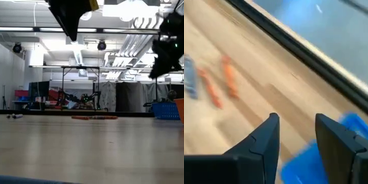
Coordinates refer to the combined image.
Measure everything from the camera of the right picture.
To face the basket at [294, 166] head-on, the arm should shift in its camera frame down.
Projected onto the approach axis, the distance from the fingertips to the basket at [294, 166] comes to 4 centimeters.
